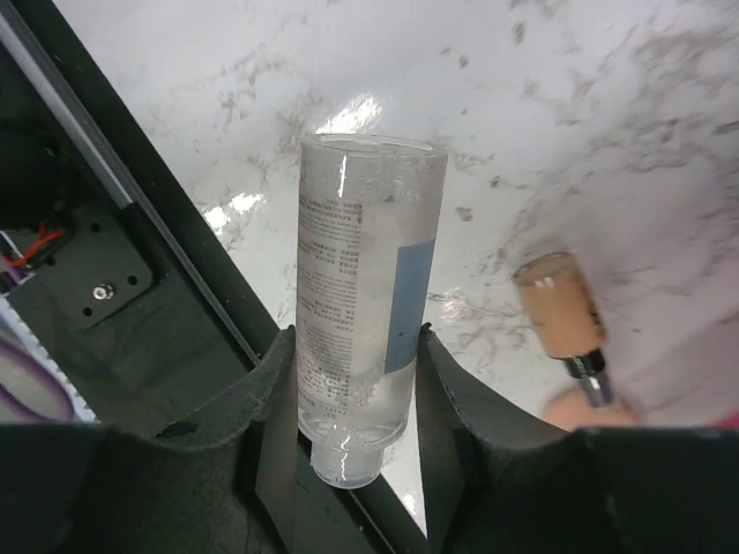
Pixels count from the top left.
How far apart, point to point, are the tube @ column 371, row 189 and the tan bottle @ column 552, row 287?
Answer: 17.0 cm
How long is the tan bottle @ column 552, row 287 from one end to the other?
Answer: 9.4 cm
Could you tell me the width of the tan bottle @ column 552, row 287?
Answer: 3.2 cm
Out of the tan bottle @ column 552, row 287 and the tube @ column 371, row 189, which one is the farther away?
Answer: the tan bottle
